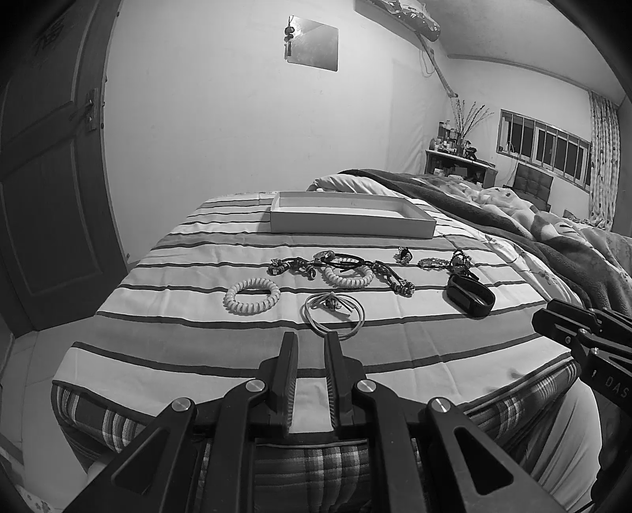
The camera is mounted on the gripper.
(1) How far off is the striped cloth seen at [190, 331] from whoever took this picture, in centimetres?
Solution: 18.6 centimeters
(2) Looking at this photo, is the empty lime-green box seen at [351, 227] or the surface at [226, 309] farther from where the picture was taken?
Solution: the empty lime-green box seen at [351, 227]
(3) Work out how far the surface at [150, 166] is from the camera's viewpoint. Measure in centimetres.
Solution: 97.7 centimeters
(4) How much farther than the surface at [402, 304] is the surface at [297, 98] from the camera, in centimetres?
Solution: 99.6 centimeters
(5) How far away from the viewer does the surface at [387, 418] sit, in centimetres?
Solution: 6.1 centimeters
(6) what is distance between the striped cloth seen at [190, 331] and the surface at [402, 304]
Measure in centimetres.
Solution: 20.3 centimeters
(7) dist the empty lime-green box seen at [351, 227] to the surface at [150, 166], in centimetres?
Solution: 121.2 centimeters
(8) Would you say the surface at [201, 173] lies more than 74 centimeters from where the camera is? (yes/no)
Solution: yes
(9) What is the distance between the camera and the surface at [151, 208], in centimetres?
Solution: 108.6 centimeters
